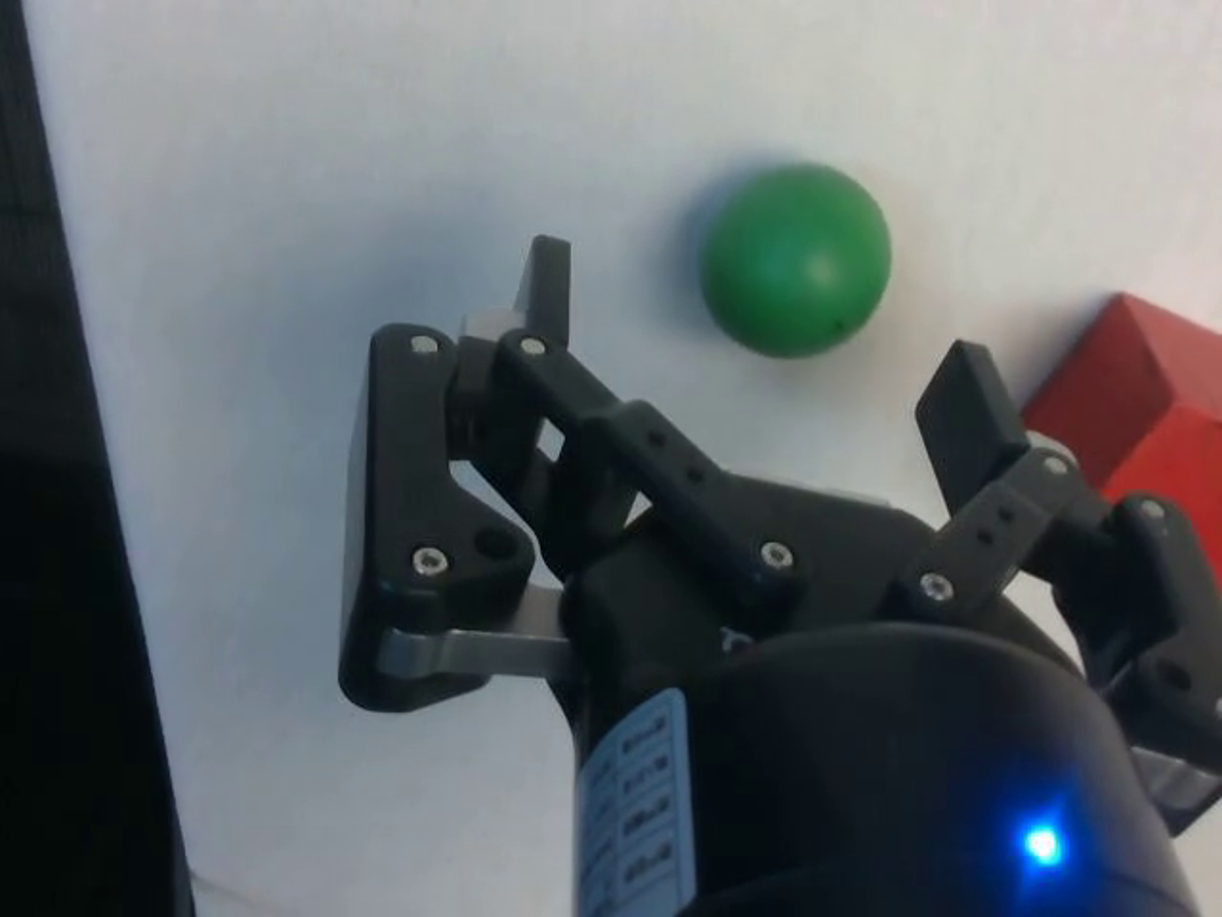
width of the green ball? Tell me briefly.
Roughly 4.3 cm.

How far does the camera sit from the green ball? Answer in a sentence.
It's roughly 24.9 cm from the lens.

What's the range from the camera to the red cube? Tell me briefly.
26.9 cm, roughly.

